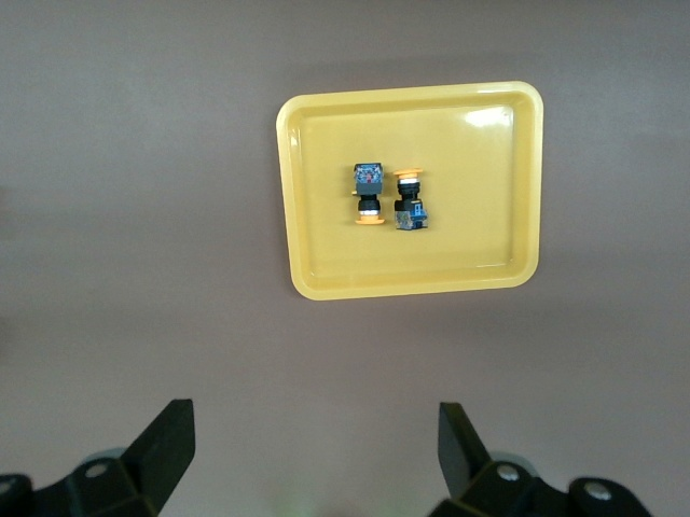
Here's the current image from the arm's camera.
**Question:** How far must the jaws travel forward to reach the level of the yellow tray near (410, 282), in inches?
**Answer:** 16.0 in along the approach axis.

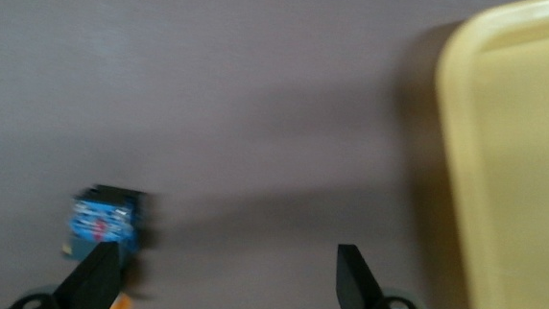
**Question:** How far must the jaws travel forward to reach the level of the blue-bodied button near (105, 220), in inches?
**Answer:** 2.3 in along the approach axis.

